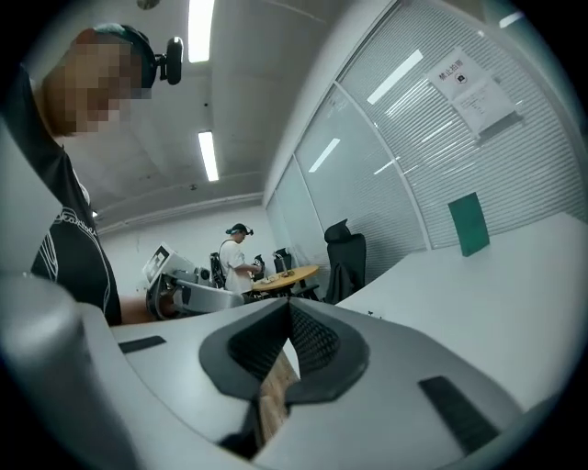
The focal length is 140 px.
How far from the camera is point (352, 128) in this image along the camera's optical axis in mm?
1005

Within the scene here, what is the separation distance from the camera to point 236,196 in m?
3.40

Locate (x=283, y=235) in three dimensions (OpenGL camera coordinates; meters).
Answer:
(-0.221, -0.061, -3.139)

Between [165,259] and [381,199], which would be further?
[381,199]

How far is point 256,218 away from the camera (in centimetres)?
389.5

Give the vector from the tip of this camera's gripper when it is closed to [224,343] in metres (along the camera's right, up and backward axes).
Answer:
(-0.025, 0.001, 0.056)

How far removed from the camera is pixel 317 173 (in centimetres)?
161.4

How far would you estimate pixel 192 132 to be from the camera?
6.618 feet

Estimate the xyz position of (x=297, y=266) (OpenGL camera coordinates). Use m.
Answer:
(0.084, -0.703, -2.821)

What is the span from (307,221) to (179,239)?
3.42 meters

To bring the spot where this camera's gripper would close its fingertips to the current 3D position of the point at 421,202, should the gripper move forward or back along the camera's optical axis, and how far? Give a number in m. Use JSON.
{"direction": "forward", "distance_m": 0.587}

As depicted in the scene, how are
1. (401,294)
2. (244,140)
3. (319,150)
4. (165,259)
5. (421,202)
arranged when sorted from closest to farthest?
(165,259)
(401,294)
(421,202)
(319,150)
(244,140)

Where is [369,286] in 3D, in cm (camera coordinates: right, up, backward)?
(38.5, -27.3, -62.1)

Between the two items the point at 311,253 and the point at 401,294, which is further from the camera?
the point at 311,253

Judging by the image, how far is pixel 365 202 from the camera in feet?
3.68

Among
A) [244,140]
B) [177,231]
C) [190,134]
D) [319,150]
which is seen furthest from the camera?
[177,231]

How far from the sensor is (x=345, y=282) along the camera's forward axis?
0.98 m

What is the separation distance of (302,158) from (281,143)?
2.204 ft

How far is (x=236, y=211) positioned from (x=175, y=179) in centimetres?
194.1

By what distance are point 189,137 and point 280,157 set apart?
196.2cm

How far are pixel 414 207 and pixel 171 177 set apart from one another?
183.01 inches

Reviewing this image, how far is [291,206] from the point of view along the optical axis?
2446mm

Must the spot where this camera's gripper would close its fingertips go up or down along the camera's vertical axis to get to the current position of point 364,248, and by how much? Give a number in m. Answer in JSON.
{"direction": "down", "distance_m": 0.060}

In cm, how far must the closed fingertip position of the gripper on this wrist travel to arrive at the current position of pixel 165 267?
17.9

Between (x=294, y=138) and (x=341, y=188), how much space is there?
43.66 inches

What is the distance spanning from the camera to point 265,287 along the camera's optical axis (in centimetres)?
146.9
